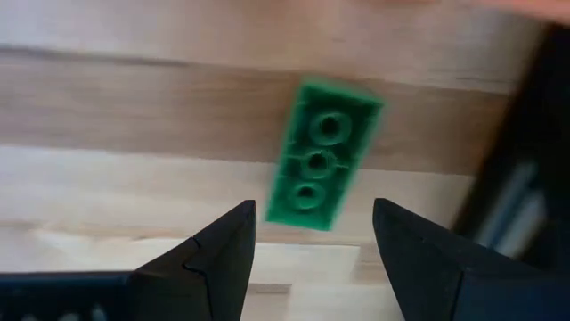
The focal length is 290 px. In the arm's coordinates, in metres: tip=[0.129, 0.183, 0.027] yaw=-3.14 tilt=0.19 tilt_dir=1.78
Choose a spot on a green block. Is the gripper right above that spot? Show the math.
Green block: at (333, 121)
Where the gripper would land: (312, 177)
Offset right in the picture: about 0.007 m
Offset up in the picture: about 0.026 m
Picture right, in the arm's axes = (cos(yaw), sin(yaw)) = (cos(-3.14), sin(-3.14)) = (-1.000, -0.002)
Picture up, in the arm's axes = (-sin(yaw), cos(yaw)) = (0.002, -1.000)
Move = offset right * picture right + offset up * picture up = 0.007 * (-1.000, -0.002) + 0.026 * (0.002, -1.000) = (-0.007, -0.026) m
New position = tip + move = (0.129, 0.183) + (-0.007, -0.026) = (0.122, 0.157) m
Distance to move = sqrt((-0.007)^2 + (-0.026)^2) = 0.027 m
Lined up (within 0.02 m)? 0.027 >= 0.02, so no
